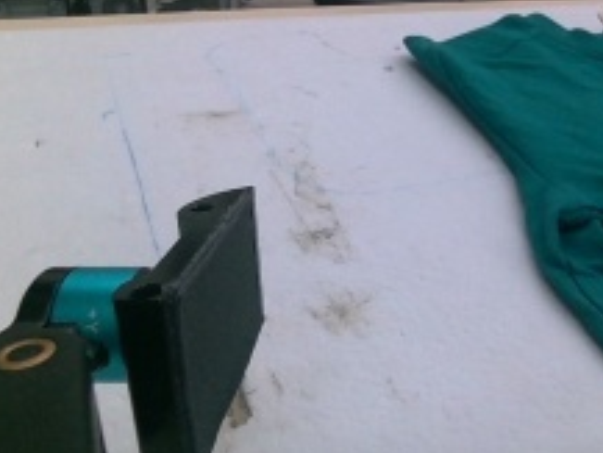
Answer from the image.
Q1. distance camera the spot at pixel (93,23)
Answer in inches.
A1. Maybe 14.4 inches.

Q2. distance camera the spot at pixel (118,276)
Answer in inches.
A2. Maybe 3.4 inches.

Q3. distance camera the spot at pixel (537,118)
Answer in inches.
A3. Maybe 10.4 inches.

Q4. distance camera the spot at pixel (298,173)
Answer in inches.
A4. Maybe 9.5 inches.

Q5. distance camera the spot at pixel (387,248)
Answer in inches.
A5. Maybe 8.0 inches.

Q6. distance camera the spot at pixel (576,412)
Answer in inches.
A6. Maybe 5.9 inches.

